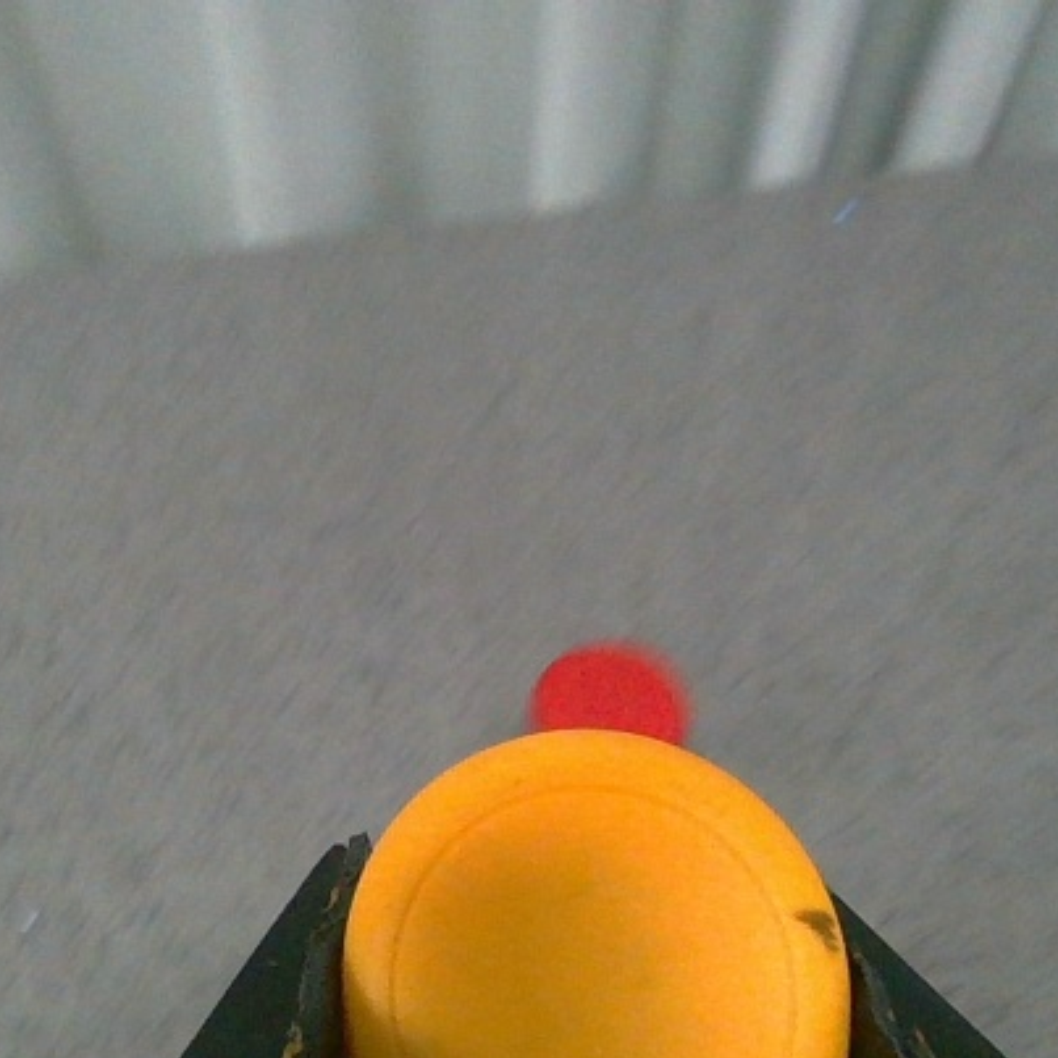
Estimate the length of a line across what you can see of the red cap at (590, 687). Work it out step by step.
Physical span ≈ 3.5 cm
Endpoints: (536, 682), (685, 696)
Span in pixels = √((685 - 536)² + (696 - 682)²) = 150 px
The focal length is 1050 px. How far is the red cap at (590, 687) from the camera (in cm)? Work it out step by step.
Depth = focal length · physical span / span in pixels = 1050 · 3.5 / 150 = 24.5 cm
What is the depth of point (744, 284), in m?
0.470
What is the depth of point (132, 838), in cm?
31.1
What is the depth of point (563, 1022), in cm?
7.6
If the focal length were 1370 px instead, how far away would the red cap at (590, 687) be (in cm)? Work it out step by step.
Depth = focal length · physical span / span in pixels = 1370 · 3.5 / 150 = 32.0 cm
